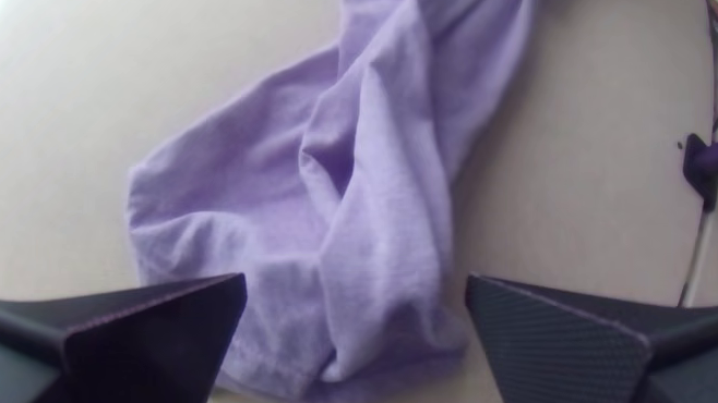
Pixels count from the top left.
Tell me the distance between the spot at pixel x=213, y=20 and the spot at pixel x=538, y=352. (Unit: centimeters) 26.8 centimeters
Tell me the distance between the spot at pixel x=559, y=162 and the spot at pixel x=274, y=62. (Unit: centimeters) 19.3 centimeters
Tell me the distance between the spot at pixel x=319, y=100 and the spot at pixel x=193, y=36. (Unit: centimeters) 11.5 centimeters
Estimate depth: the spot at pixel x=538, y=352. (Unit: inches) 2.8 inches
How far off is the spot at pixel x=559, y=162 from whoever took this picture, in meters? 0.216 meters
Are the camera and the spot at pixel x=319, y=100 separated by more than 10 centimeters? Yes
